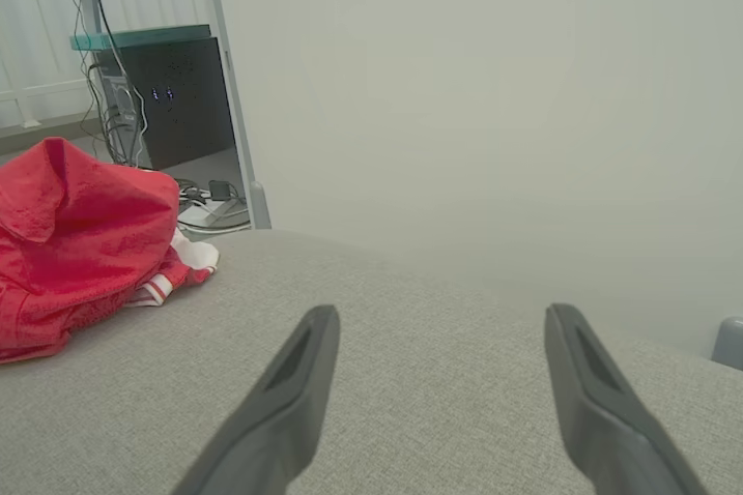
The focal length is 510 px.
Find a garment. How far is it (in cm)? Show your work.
Position in the image: (48, 263)
Edges: (3, 165), (88, 324)
Size in pixels = sqrt((88 - 3)**2 + (324 - 165)**2) = 180 px
True size ~ 12.9 cm
Distance = focal length * true size / size in pixels = 510 * 12.9 / 180 = 36.5 cm
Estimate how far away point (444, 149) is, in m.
0.796
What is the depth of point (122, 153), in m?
2.022
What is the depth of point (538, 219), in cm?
74.0
